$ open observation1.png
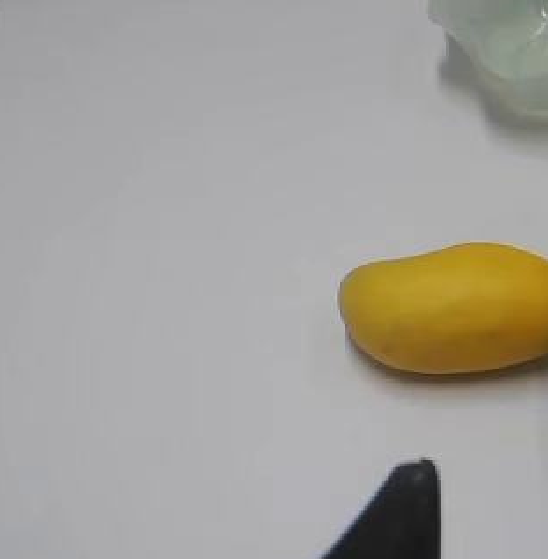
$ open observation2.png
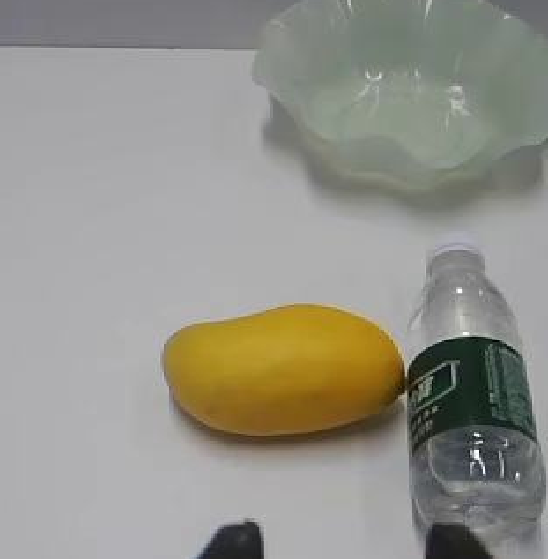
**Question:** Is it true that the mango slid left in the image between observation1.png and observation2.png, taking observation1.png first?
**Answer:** Yes

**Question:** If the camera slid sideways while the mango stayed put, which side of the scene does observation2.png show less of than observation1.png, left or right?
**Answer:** Left

